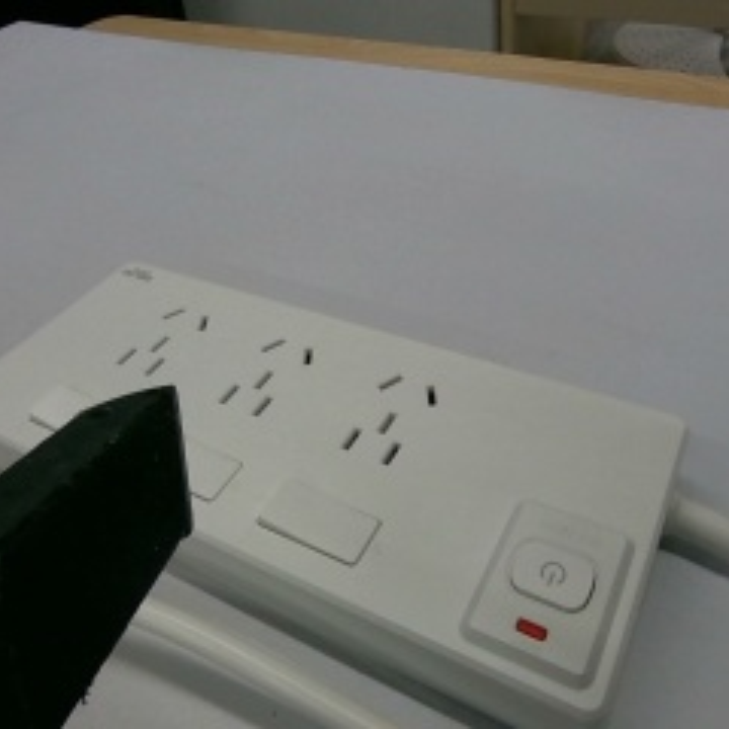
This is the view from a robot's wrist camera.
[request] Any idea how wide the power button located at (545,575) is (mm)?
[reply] 13mm
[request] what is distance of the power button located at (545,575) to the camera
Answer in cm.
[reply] 14.8cm
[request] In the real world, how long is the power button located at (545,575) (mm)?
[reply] 18mm
